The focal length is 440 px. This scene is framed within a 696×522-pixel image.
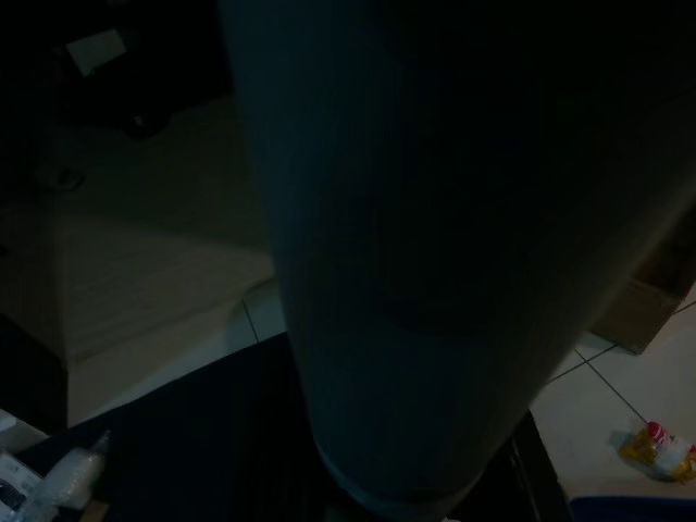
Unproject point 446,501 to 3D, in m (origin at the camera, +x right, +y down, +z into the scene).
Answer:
(0.017, 0.040, 0.071)

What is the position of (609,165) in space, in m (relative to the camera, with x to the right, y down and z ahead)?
(0.053, -0.019, 0.085)

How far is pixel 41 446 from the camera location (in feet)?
2.969

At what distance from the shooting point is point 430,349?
7.4 cm

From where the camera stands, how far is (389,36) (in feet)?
0.263

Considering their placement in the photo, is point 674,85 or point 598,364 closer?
point 674,85

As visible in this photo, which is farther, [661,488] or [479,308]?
[661,488]

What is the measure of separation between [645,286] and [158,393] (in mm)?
969

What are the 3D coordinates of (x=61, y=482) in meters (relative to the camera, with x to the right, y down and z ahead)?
(-0.519, 0.410, 0.813)

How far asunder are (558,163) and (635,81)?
18 mm

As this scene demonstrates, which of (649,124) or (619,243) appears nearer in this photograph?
(619,243)

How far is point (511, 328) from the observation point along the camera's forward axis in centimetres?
6.8

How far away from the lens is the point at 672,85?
64 mm

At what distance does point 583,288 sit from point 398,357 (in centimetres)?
3.2

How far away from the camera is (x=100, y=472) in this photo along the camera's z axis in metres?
0.840

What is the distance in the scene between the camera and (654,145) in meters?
0.085

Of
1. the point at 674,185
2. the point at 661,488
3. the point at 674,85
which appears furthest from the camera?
the point at 661,488

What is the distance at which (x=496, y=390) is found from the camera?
0.214 feet

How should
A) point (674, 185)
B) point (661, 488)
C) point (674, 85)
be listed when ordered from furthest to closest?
point (661, 488) > point (674, 185) > point (674, 85)

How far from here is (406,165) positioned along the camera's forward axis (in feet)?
0.238

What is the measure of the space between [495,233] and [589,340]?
95.7cm

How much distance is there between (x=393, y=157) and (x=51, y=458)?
1093 millimetres
